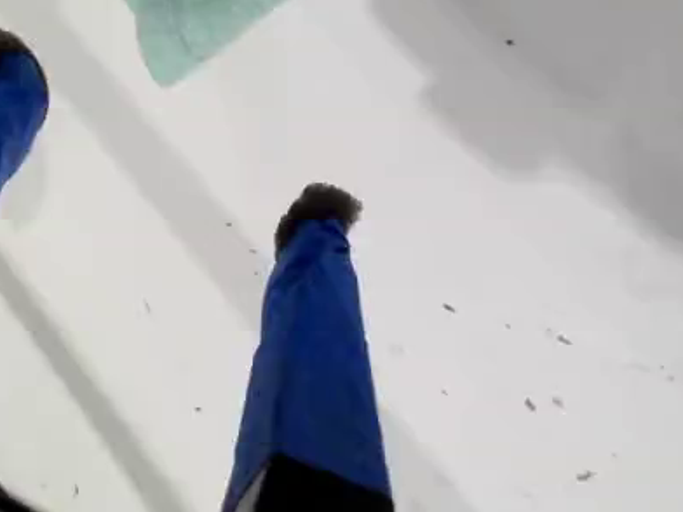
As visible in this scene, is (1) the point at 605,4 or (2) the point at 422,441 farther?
(2) the point at 422,441

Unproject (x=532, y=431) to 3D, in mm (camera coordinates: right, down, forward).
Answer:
(53, 49, 242)

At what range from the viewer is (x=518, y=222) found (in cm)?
21.7

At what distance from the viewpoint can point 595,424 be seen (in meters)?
0.23

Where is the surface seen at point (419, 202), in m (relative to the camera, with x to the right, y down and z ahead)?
(0.021, -0.014, 0.231)

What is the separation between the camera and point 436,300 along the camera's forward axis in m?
0.24

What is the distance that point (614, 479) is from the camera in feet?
0.76

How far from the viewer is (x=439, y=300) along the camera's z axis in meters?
0.24

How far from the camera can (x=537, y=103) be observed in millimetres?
201

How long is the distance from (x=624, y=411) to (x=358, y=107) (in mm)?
104

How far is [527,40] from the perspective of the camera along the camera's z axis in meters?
0.20

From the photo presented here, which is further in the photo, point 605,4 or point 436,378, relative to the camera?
point 436,378

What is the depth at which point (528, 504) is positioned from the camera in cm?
25.3

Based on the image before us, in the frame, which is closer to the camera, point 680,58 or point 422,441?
point 680,58

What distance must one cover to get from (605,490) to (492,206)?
0.277 feet

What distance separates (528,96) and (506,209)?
0.097 ft

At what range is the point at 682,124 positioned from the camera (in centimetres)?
18.5

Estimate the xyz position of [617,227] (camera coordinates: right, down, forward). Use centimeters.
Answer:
(6.3, -0.7, 20.3)

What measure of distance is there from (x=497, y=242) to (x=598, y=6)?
0.06 meters
